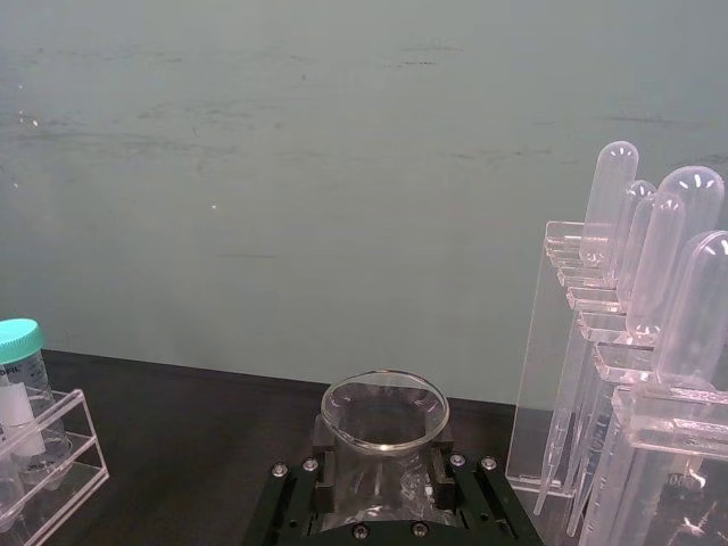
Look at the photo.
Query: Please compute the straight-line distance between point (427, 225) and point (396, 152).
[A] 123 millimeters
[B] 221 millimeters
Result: A
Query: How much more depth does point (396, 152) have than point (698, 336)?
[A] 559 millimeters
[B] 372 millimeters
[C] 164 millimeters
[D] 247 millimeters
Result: A
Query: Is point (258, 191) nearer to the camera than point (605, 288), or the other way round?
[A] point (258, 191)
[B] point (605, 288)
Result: B
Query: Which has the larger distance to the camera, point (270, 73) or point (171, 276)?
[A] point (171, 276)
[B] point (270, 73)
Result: A
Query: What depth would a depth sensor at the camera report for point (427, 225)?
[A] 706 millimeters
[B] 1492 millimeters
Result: A
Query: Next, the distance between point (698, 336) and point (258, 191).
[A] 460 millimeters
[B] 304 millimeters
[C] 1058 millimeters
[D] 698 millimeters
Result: D
